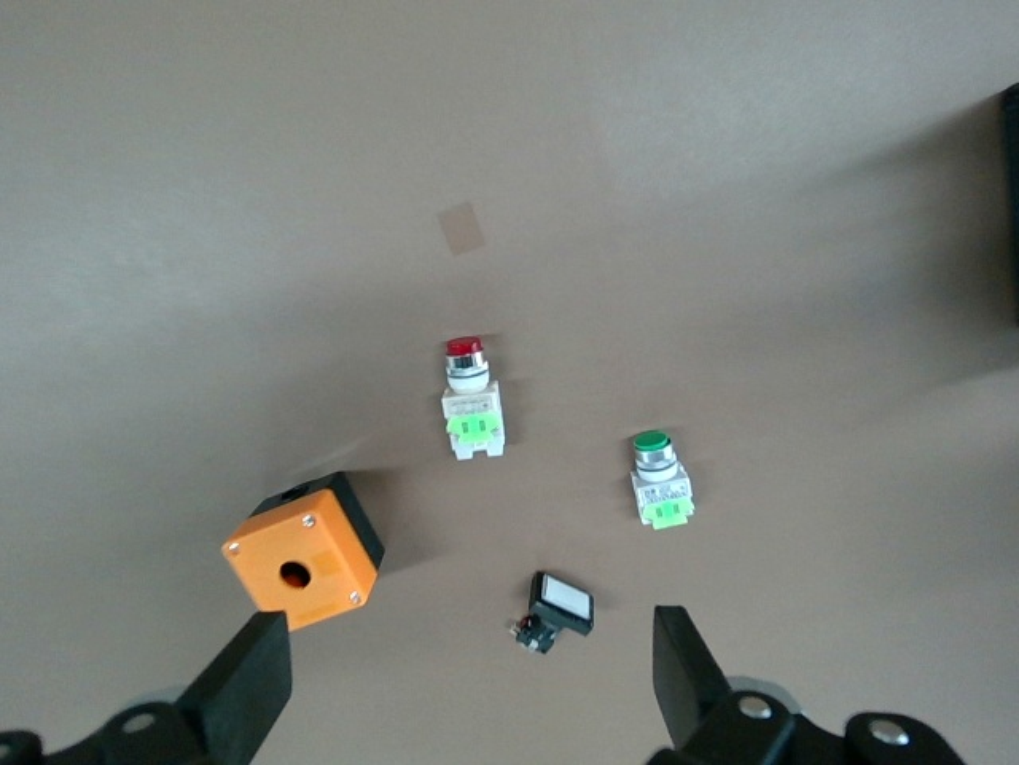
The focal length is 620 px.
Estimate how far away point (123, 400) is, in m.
0.440
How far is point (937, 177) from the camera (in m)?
0.390
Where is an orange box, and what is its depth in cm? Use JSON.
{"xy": [306, 553], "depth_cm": 40.4}
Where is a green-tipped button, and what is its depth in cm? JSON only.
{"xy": [648, 442], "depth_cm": 42.6}
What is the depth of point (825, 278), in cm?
40.9
